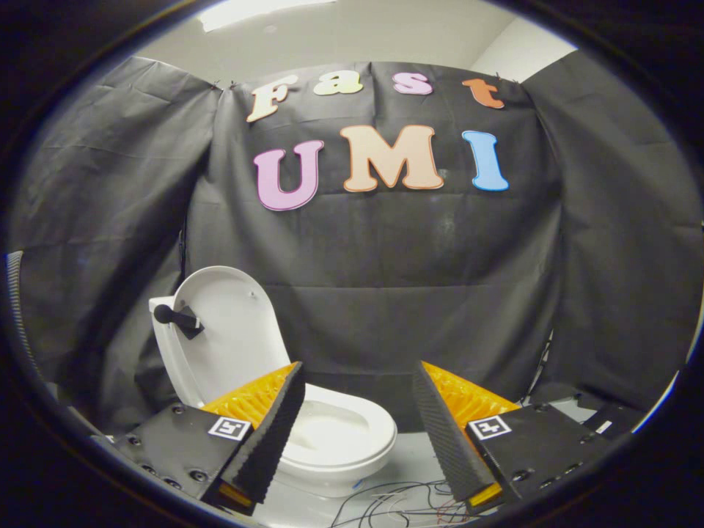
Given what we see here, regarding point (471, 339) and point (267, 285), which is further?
point (267, 285)

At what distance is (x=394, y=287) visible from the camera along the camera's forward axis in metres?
0.740

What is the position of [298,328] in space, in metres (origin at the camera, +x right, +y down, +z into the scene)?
(-0.189, 0.255, 0.789)

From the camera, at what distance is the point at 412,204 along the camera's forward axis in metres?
0.707

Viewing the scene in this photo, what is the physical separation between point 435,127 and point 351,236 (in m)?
0.536

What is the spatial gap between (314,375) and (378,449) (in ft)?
1.607

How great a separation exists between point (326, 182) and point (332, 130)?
0.244 m

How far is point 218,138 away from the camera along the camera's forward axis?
0.831 metres

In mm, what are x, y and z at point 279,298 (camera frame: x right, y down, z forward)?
(-257, 135, 808)

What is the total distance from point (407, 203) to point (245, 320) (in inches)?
23.97

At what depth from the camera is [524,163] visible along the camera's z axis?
630 millimetres

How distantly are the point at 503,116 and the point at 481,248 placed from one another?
0.650 meters

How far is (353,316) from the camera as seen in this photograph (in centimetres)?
75.9

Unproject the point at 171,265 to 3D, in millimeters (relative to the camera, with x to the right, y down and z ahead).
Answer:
(-767, -5, 811)

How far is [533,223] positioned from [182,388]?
1200 millimetres

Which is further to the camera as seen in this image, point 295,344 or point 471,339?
point 295,344

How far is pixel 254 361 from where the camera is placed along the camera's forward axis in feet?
1.850

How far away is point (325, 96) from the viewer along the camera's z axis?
746 millimetres

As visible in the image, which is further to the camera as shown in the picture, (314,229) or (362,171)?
(314,229)

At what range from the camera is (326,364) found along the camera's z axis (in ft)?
2.527

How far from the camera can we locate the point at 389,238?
736 mm
